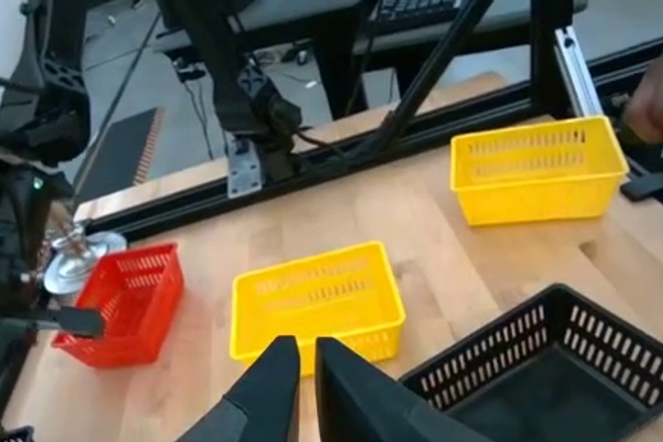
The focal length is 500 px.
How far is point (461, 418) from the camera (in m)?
0.380
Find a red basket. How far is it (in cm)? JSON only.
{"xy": [136, 282], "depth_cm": 63.8}
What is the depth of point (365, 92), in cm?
91.0
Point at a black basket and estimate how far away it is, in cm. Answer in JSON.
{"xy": [558, 380], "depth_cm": 37.7}
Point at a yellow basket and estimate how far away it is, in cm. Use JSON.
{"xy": [552, 157], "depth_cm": 55.1}
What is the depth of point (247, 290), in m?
0.505
